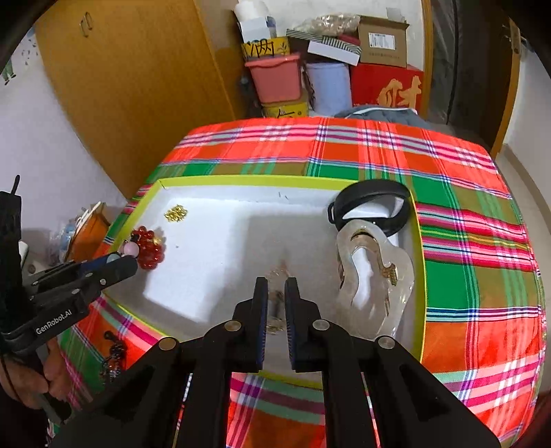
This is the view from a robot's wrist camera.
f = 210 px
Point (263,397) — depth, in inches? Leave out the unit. 4.4
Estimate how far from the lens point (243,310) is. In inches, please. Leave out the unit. 3.5
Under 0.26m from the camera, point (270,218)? Yes.
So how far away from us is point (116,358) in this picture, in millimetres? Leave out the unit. 133
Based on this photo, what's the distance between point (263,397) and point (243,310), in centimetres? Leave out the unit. 8.1
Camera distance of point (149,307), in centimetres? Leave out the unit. 16.6
